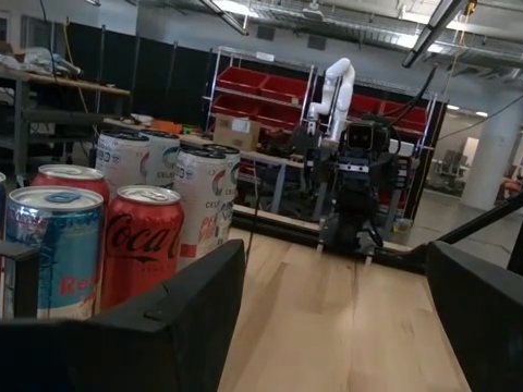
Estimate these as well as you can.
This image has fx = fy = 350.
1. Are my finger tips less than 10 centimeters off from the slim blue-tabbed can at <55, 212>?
No
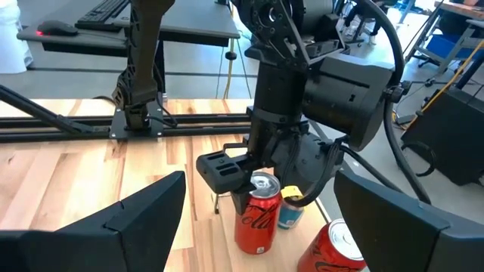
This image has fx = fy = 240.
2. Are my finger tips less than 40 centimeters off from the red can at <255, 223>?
Yes
